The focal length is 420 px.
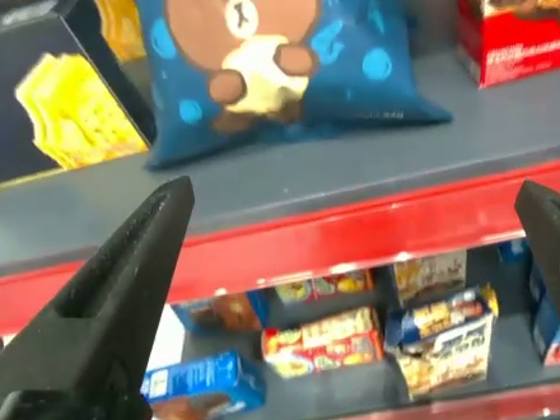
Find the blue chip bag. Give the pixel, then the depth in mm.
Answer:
(271,46), 222 mm

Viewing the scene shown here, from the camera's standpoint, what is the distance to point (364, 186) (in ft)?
0.783

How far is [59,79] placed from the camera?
0.923ft

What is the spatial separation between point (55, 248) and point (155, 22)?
0.150 metres

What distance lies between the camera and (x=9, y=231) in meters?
0.302

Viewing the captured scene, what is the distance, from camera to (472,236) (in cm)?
23.3

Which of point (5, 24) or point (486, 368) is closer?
point (5, 24)

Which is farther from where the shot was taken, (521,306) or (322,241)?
(521,306)

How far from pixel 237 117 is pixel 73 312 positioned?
0.591ft

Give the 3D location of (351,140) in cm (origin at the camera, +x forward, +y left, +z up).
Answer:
(26.6, -4.6, 4.4)

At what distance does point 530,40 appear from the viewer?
246 millimetres

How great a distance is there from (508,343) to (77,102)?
20.91 inches

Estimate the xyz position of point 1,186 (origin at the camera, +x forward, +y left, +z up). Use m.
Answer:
(0.345, 0.208, 0.018)

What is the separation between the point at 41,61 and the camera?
27.4 cm

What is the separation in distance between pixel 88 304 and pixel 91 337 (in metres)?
0.012

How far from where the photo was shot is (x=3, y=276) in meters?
0.280

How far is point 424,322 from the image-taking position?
0.421 metres

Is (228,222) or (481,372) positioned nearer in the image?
(228,222)
